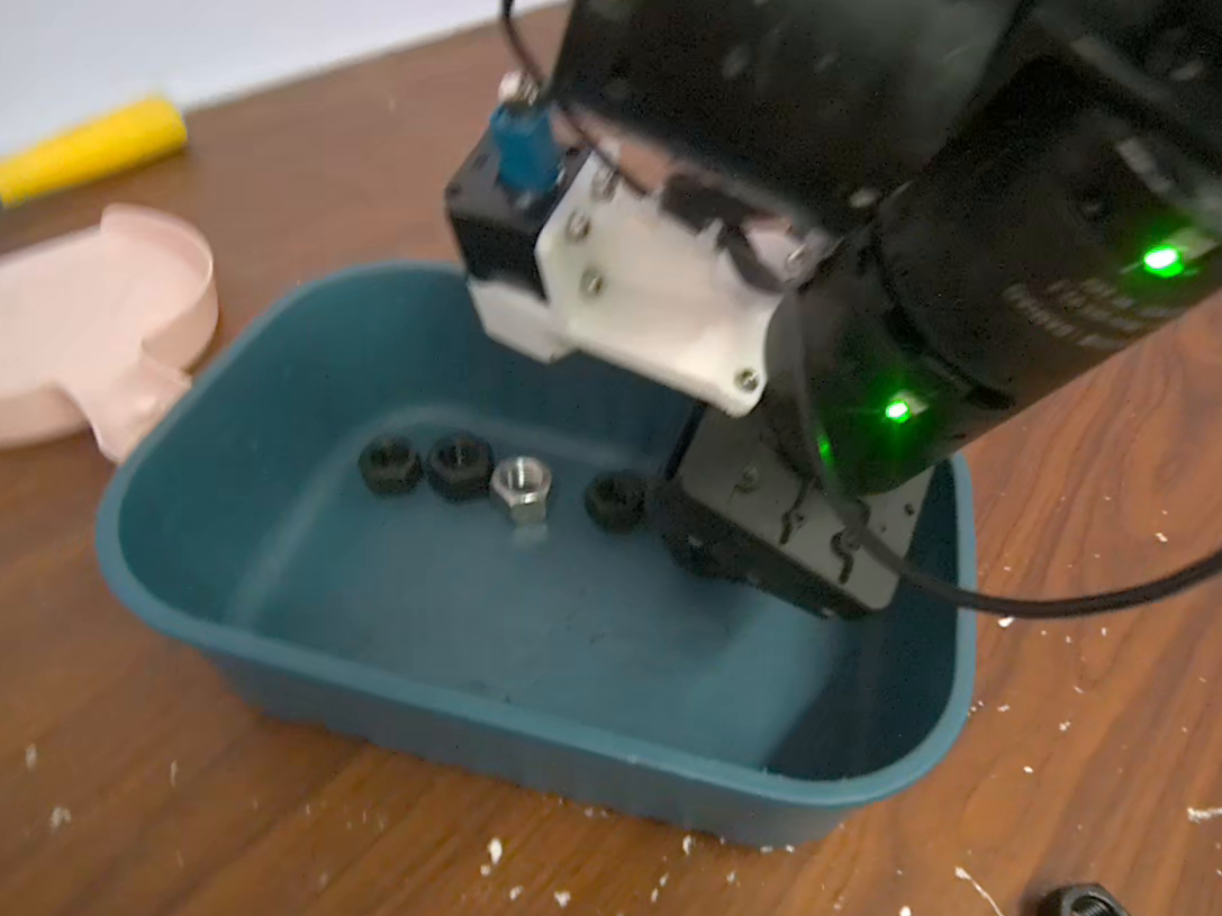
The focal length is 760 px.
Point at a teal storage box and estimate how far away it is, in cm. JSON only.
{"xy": [531, 658], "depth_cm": 26.6}
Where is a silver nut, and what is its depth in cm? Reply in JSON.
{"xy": [523, 474], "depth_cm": 30.3}
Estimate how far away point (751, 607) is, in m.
0.29
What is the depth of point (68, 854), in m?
0.21
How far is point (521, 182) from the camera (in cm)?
19.2
